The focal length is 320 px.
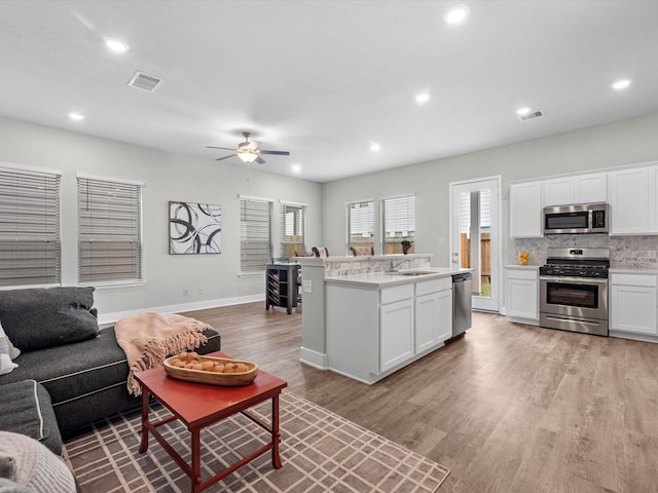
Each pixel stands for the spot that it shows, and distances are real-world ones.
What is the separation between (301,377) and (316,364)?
285mm

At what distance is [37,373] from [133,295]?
3792mm

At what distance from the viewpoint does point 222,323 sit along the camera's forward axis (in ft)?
16.5

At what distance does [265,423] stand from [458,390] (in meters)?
1.59

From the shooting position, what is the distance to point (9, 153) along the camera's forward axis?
4.32 meters

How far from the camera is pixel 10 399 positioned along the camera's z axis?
1568 mm

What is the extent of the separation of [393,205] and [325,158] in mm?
1943

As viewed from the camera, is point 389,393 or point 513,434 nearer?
point 513,434

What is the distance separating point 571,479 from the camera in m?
1.68

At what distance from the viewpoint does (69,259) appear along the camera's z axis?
4762 millimetres

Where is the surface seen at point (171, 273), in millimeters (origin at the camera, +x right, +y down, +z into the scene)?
(-2841, 491, 5816)

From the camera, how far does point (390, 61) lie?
300 centimetres

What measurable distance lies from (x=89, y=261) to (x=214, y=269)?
6.63 ft

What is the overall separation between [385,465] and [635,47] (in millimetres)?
3947

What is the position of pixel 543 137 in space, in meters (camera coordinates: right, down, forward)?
(3.40, -1.74, 5.12)

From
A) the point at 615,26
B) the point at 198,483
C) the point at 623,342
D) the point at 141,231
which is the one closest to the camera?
the point at 198,483

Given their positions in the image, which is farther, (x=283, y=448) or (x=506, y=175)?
(x=506, y=175)

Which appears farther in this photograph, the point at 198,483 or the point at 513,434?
the point at 513,434

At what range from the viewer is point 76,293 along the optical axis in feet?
8.80

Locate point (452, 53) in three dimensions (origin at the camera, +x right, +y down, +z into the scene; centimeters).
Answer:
(111, -172, 289)

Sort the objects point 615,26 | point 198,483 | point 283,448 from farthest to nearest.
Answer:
point 615,26 → point 283,448 → point 198,483

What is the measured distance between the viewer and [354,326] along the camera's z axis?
9.58ft

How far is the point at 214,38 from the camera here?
2680mm
